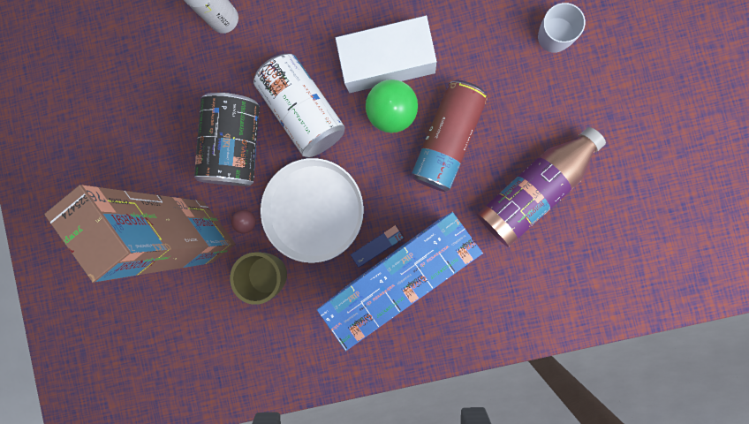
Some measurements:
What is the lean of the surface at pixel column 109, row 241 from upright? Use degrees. 90
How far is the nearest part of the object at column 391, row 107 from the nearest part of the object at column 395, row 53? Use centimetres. 0.6
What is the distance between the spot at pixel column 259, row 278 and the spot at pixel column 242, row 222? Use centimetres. 8.1
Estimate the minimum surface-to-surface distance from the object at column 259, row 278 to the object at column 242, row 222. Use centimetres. 3.1
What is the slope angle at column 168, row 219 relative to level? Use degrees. 90
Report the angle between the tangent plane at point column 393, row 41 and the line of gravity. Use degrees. 90
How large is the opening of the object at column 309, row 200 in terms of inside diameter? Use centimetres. 13.3
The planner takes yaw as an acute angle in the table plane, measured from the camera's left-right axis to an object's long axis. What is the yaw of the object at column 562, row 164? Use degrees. 43
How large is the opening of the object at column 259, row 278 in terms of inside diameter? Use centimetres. 5.7
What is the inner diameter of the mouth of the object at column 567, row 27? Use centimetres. 4.7
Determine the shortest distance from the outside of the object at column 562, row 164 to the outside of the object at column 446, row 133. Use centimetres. 4.6
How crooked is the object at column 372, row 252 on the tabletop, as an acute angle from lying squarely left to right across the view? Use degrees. 33
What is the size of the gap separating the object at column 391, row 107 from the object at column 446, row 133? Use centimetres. 2.3
